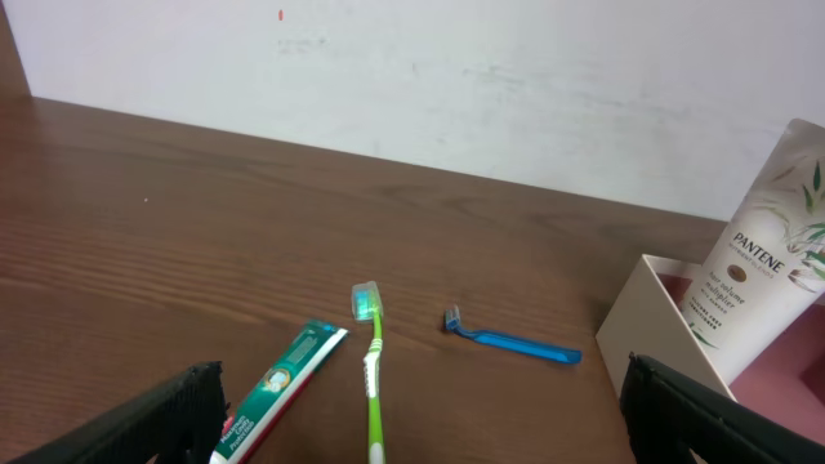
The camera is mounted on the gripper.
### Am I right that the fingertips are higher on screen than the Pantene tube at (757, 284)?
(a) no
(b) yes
(a)

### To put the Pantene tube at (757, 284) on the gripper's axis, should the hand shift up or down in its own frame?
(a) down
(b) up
(a)

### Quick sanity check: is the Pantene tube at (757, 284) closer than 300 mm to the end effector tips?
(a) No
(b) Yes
(b)

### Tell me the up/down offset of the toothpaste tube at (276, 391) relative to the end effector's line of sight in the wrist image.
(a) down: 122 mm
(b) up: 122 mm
(a)

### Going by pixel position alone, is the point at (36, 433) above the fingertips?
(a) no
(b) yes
(a)

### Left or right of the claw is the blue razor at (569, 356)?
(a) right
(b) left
(a)

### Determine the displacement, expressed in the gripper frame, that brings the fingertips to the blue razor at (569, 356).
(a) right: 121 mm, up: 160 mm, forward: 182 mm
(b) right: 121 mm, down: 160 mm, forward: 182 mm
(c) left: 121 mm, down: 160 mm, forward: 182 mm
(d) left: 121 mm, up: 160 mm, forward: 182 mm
(b)

